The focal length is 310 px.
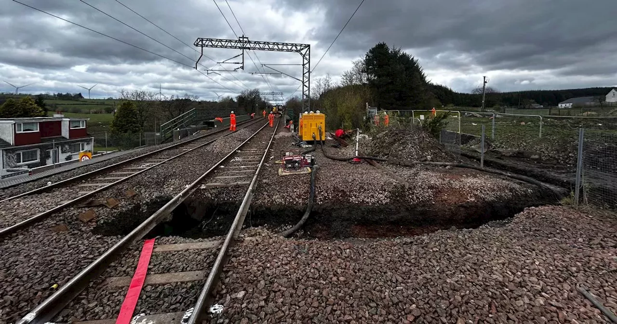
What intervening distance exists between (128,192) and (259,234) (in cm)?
462

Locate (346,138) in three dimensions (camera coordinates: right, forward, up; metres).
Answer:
(2.28, 18.69, 1.42)

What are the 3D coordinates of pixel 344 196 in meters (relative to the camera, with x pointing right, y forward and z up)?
(0.93, 8.16, -0.90)

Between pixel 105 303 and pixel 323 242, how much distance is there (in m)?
3.04

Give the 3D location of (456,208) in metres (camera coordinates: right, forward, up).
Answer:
(3.66, 7.79, -1.15)

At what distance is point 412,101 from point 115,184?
3508 centimetres

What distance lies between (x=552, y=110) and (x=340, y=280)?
3770cm

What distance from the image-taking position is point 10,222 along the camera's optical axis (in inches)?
230

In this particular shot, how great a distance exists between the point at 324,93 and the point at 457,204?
35958 millimetres

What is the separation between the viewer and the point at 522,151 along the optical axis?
13.7 metres

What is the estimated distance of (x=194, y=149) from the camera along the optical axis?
15.6 metres

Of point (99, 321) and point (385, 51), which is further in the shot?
point (385, 51)

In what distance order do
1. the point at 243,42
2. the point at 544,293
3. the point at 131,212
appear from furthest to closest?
1. the point at 243,42
2. the point at 131,212
3. the point at 544,293

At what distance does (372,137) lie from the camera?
15.4 m

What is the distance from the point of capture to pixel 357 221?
7246 millimetres

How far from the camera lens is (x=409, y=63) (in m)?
43.0

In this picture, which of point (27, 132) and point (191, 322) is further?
point (27, 132)

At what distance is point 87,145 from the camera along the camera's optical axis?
129ft

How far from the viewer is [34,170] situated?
1279 cm

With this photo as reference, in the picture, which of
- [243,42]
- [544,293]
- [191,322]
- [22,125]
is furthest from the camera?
[22,125]

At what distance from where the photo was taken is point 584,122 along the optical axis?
13656mm

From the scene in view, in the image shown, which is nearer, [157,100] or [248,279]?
[248,279]

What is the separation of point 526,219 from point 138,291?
693 centimetres
